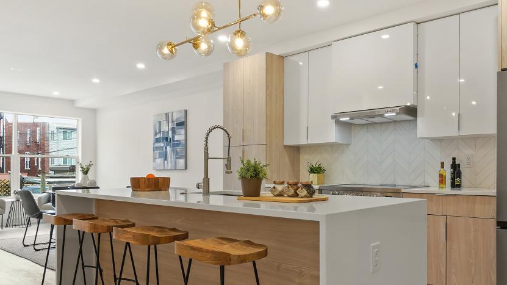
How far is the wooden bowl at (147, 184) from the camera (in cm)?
304.1
